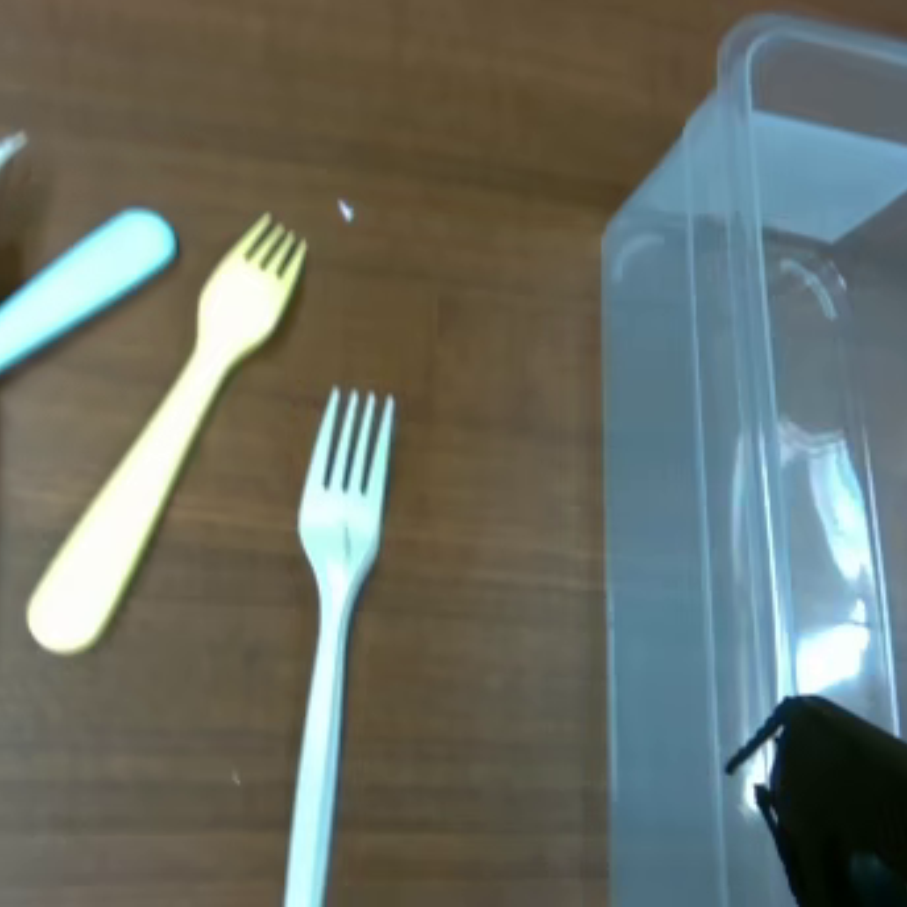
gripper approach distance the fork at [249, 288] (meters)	0.213
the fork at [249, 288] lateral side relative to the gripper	left
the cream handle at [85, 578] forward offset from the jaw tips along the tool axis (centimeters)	14.0
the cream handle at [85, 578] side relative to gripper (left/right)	left
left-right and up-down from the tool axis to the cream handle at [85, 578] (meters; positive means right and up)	-0.085, -0.079
